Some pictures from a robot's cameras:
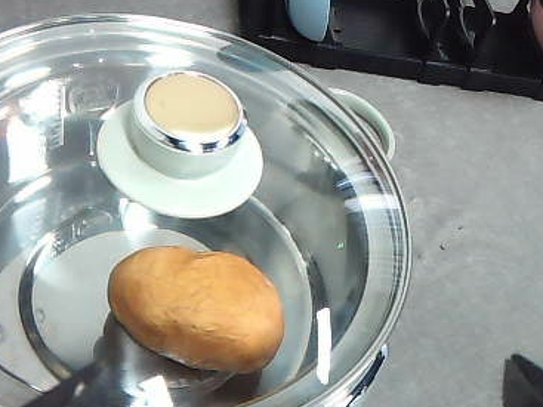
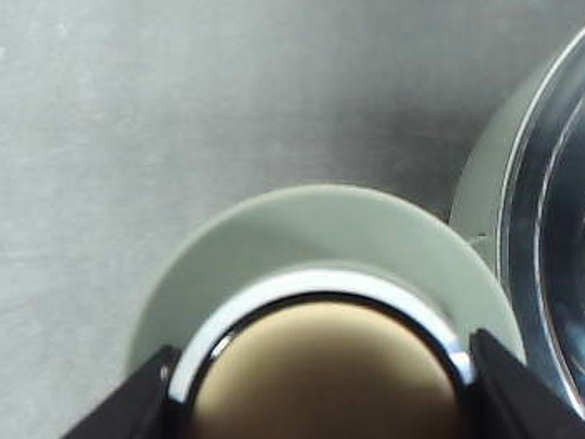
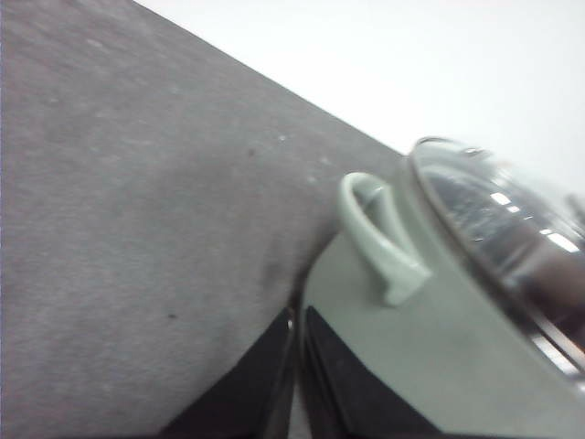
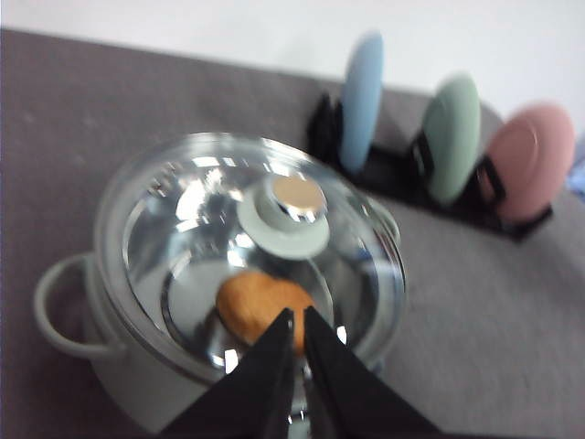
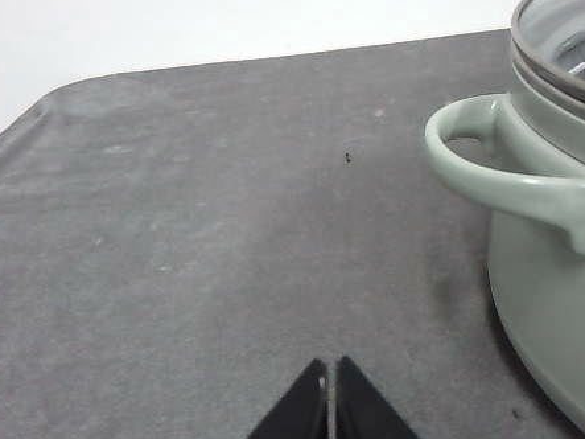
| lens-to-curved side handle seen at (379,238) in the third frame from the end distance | 18.6 cm |
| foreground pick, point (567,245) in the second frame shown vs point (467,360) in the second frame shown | point (467,360) in the second frame shown |
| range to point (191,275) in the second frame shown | 12.8 cm |
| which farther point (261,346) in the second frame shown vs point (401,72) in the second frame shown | point (401,72) in the second frame shown |
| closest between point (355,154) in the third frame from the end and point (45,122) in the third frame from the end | point (45,122) in the third frame from the end |
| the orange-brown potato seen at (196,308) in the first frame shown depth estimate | 32.9 cm |
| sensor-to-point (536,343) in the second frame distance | 25.9 cm |
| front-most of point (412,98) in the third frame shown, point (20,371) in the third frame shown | point (20,371) in the third frame shown |
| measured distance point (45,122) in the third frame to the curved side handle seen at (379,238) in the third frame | 29.1 cm |
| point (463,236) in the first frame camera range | 54.7 cm |
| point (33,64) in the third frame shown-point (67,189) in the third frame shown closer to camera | point (67,189) in the third frame shown |
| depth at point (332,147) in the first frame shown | 39.0 cm |
